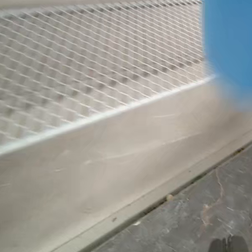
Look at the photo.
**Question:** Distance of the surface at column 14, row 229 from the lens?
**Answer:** 0.377 meters

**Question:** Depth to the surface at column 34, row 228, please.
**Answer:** 0.393 meters

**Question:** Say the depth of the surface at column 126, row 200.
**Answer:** 0.467 meters

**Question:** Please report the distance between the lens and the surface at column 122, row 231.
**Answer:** 0.433 meters

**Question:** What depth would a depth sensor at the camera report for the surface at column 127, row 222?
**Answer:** 0.444 meters

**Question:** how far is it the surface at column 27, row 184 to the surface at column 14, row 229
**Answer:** 0.060 meters

